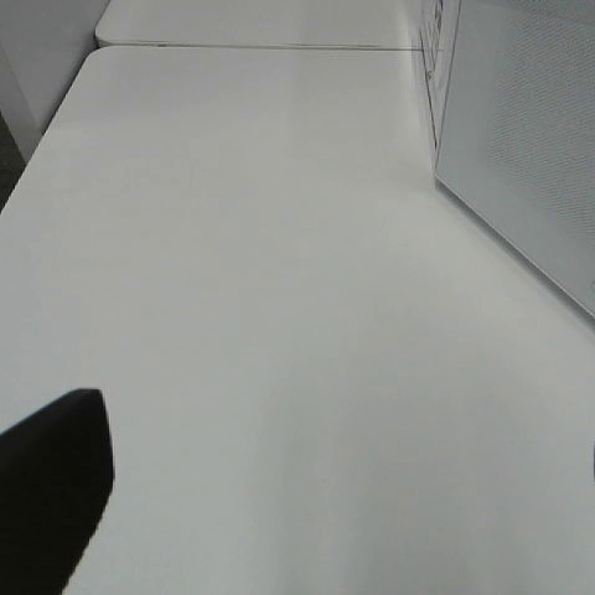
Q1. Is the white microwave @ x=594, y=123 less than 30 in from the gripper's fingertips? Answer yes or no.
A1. Yes

